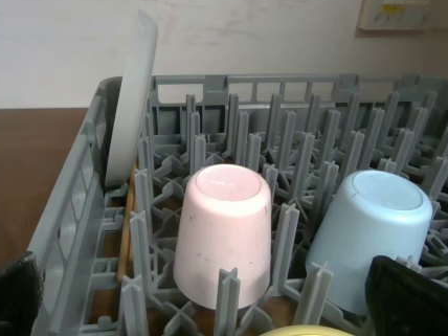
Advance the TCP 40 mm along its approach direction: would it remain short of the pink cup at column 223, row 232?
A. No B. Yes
B
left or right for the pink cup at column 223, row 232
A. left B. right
B
